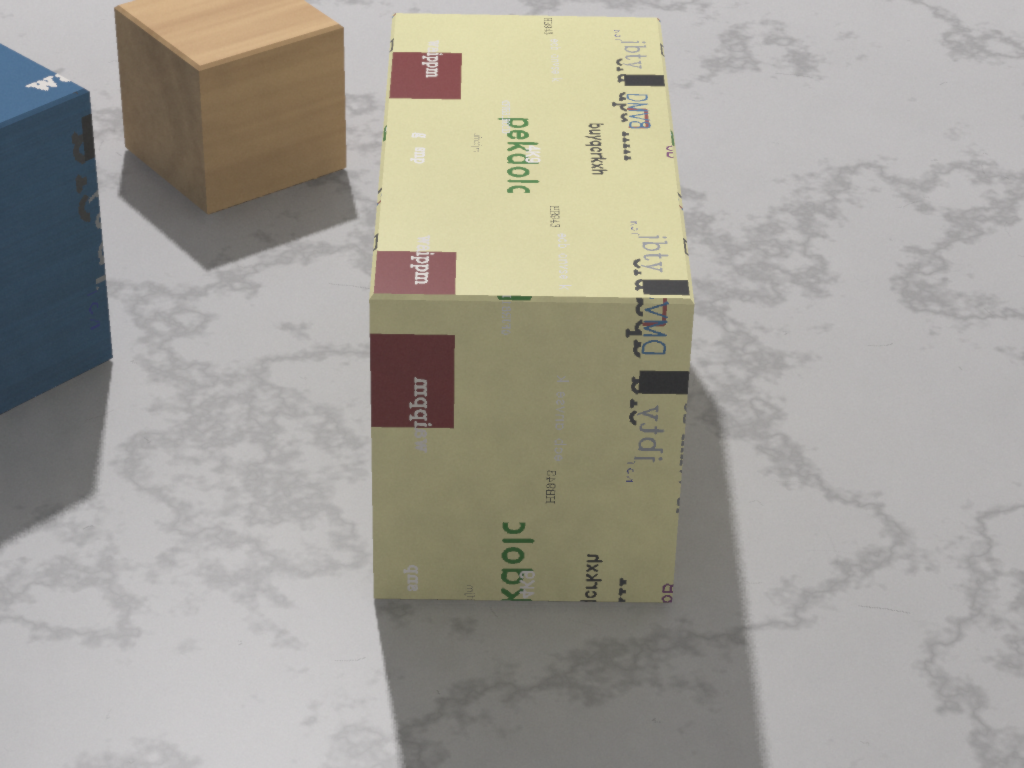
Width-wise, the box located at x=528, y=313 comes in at 6.0 centimetres.
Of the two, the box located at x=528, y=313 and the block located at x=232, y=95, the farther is the block.
